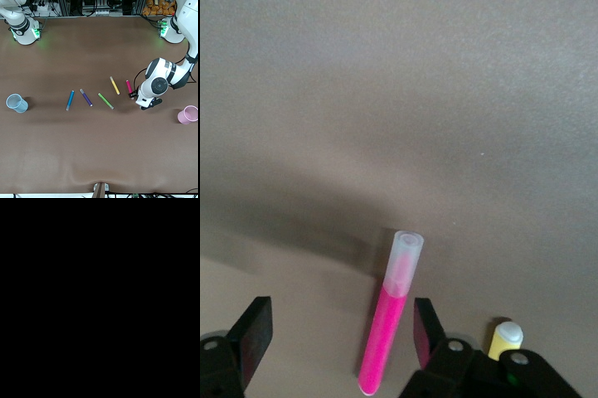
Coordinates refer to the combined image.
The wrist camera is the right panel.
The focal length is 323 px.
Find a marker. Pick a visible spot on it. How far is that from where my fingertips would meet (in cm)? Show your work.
Where the fingertips would meet: at (342, 324), depth ≈ 16.4 cm
Marker: at (384, 332), depth ≈ 18.9 cm
Ahead = object depth - fingertip depth = 18.9 - 16.4 = 2.5 cm
Right of the fingertips ≈ 2.3 cm
Down from the fingertips ≈ 1.5 cm
Straight-line distance = sqrt(ahead^2 + right^2 + down^2) = sqrt(2.5^2 + 2.3^2 + 1.5^2) = 3.7 cm
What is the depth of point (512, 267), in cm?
17.4
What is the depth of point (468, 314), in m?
0.192
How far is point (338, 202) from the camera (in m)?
0.163
